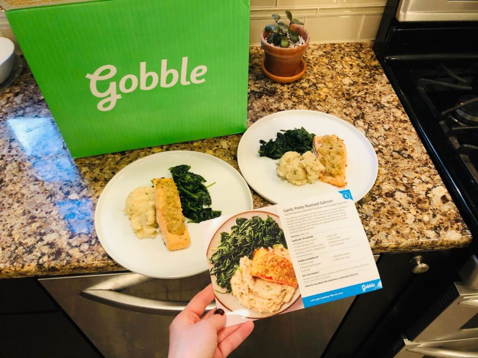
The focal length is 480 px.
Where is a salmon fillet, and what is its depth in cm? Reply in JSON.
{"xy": [170, 215], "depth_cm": 77.3}
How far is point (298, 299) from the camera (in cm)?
72.5
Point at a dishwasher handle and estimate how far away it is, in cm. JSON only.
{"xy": [131, 301], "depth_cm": 82.7}
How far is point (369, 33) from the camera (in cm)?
112.0
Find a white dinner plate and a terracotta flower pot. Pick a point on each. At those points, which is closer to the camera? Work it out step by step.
White dinner plate: pixel (155, 247), depth ~ 76.6 cm
Terracotta flower pot: pixel (284, 55), depth ~ 94.7 cm
Comparison: 76.6 < 94.7
Closer: white dinner plate
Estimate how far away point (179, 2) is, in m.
0.706
